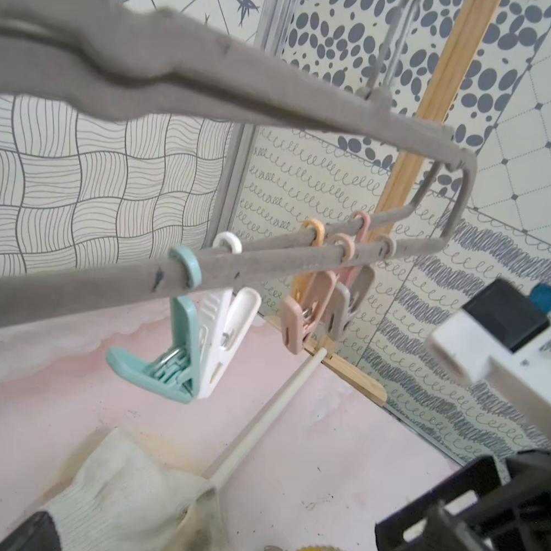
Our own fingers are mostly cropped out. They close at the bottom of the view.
The separation between the fingertips and the white rod at [277, 404] measures 14.6 inches.
